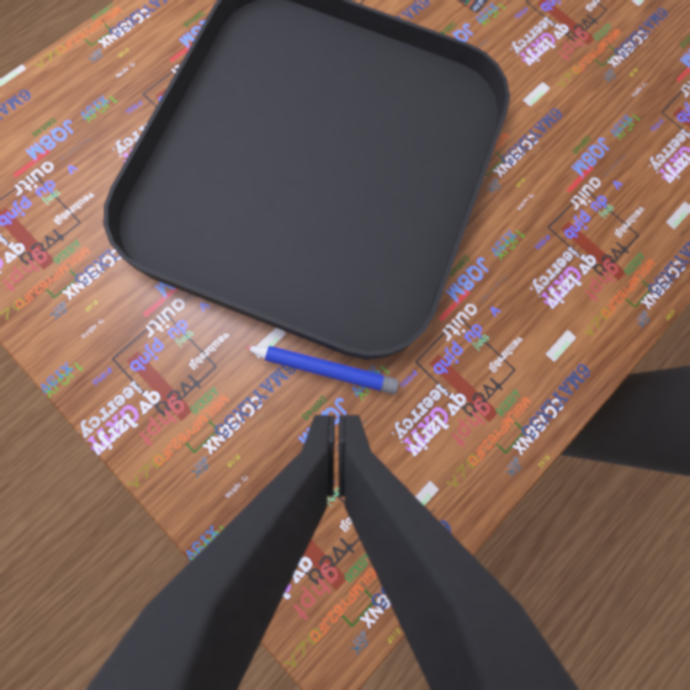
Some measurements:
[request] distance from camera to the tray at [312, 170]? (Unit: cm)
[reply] About 31.0 centimetres from the camera.
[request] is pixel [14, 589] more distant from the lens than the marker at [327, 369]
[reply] Yep
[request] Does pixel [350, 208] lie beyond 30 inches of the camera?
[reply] Nope
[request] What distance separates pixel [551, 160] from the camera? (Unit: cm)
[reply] I'd estimate 32.4 centimetres.
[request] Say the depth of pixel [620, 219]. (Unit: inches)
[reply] The depth is 12.5 inches.
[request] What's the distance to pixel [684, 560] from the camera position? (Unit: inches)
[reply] Close to 37.5 inches.
